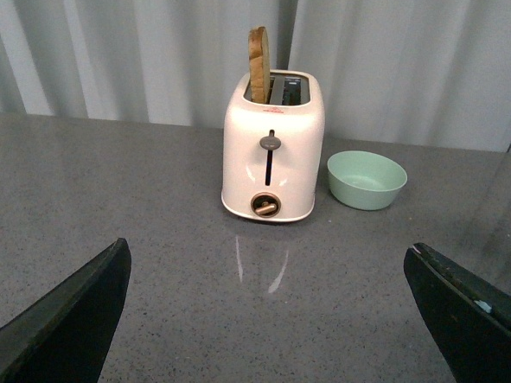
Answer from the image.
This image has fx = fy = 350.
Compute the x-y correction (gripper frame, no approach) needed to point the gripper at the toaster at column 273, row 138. Right: 3.6cm / down: 8.4cm
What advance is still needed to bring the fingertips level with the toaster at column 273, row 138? Roughly 28.1cm
